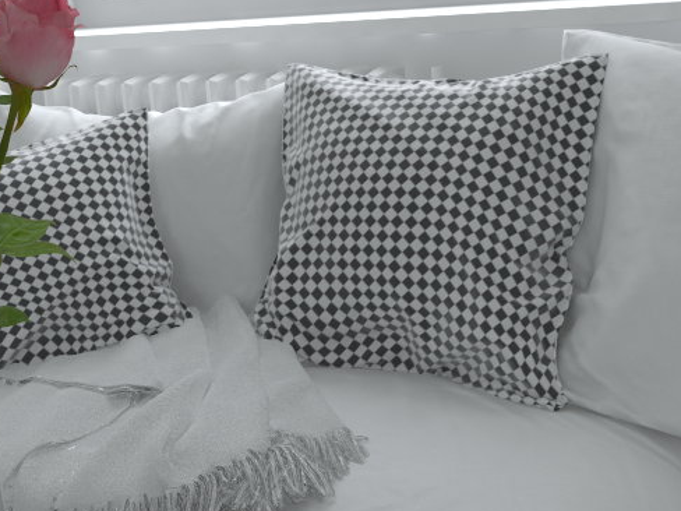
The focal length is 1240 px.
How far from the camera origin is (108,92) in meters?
2.38

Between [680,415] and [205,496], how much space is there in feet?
1.92

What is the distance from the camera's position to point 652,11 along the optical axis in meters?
1.99

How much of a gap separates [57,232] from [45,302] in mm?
106

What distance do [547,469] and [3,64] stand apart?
912 mm

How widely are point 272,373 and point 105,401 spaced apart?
23cm

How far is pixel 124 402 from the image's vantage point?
1.66m

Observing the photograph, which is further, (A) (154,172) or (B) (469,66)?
(B) (469,66)

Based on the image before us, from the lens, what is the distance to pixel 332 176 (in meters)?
1.82

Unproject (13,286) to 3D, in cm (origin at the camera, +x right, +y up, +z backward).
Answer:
(-48, -5, -179)

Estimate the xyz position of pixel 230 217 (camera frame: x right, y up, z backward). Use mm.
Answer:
(-174, 61, -1960)

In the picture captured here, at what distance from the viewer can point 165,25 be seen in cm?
252

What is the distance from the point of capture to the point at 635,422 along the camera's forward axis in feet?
5.23

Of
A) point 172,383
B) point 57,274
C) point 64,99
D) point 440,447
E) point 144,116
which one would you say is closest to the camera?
point 440,447

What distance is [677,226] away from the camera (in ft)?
5.23

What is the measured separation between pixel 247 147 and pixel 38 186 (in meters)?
0.35

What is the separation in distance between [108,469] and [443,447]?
0.40 metres

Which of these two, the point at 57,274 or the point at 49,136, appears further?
the point at 49,136

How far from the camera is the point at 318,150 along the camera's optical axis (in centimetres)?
186

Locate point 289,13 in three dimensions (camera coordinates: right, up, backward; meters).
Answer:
(-0.10, 0.49, -2.48)

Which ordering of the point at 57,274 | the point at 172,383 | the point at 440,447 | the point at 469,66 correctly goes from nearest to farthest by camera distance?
the point at 440,447 → the point at 172,383 → the point at 57,274 → the point at 469,66

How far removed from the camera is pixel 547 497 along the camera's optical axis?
1.41 meters

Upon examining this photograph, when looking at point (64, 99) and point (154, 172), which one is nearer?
point (154, 172)
